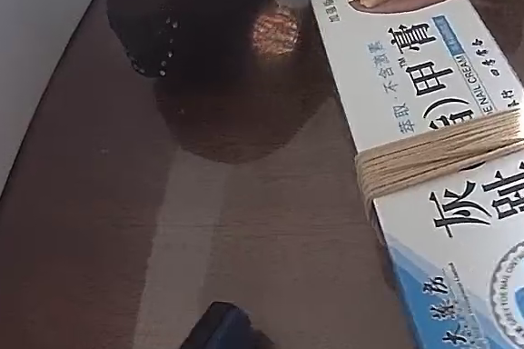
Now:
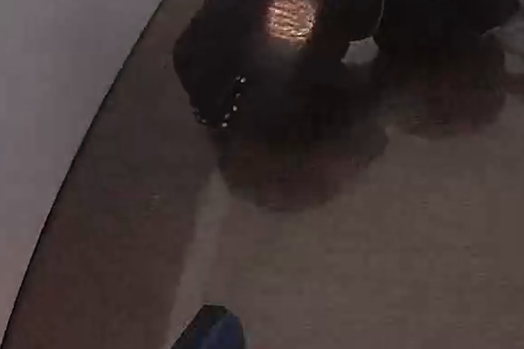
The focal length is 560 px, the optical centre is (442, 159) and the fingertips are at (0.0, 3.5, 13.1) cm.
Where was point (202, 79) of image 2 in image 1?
[135, 28]
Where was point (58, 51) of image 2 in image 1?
[4, 29]
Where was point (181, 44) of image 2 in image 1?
out of view
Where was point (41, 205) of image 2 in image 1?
out of view
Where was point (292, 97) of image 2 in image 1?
[229, 40]
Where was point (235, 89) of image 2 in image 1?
[168, 35]
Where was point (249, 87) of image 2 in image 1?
[182, 32]
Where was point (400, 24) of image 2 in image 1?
out of view
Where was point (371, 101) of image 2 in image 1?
[311, 42]
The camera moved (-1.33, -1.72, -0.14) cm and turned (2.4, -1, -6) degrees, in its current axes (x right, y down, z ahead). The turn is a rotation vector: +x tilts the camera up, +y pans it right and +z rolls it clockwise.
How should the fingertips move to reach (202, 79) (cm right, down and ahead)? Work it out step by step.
Same point in image 1: (135, 28)
Lens distortion: too large to triangulate
Estimated depth ≈ 14.2 cm
Right of the camera ≈ -6.6 cm
Down from the camera ≈ -2.2 cm
From the fingertips = (right, down, depth) − fingertips = (-6.6, -2.2, 14.2) − (0.0, 3.5, 13.1) = (-6.6, -5.7, 1.1) cm
If I closed now, would that point be between the fingertips? no
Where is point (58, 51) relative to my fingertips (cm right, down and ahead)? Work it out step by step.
Same point in image 1: (4, 29)
Lens distortion: too large to triangulate
Estimated depth ≈ 14.3 cm
Right of the camera ≈ -12.0 cm
Down from the camera ≈ -3.4 cm
From the fingertips = (right, down, depth) − fingertips = (-12.0, -3.4, 14.3) − (0.0, 3.5, 13.1) = (-12.0, -6.9, 1.2) cm
If I closed now, would that point be between the fingertips? no
